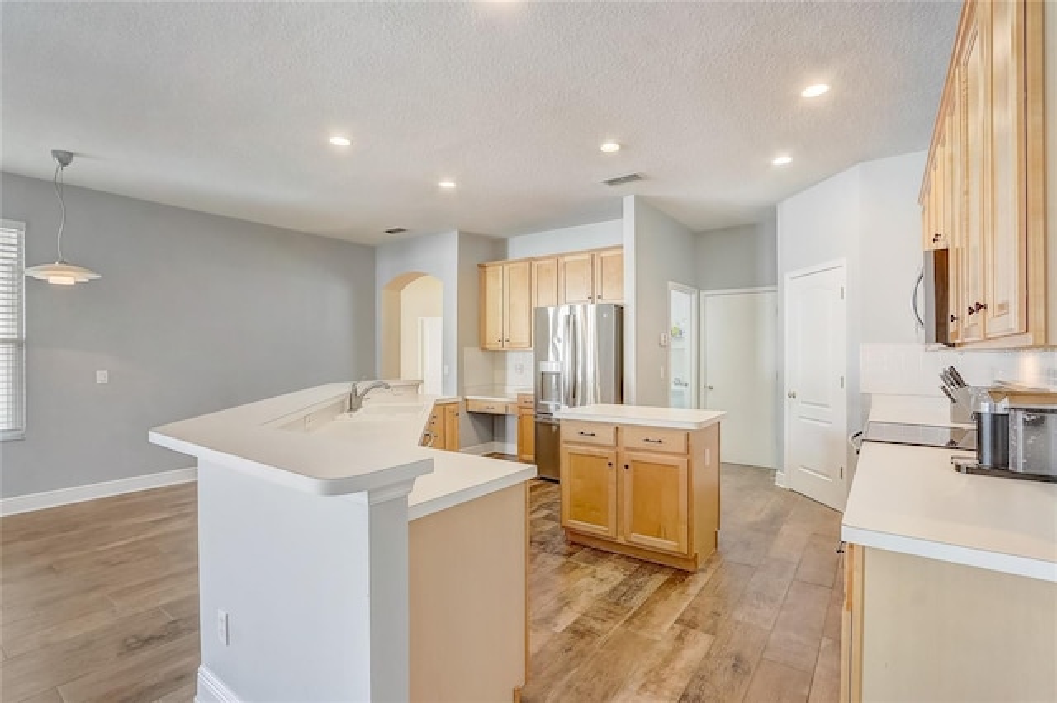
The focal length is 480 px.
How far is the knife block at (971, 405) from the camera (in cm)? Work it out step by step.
Edge pixels: (954, 400), (989, 399)
True span ~ 16.0 cm
Span in the image = sqrt((989 - 954)**2 + (400 - 399)**2) = 35 px
Distance from the camera = focal length * true span / span in the image = 480 * 16.0 / 35 = 219.4 cm
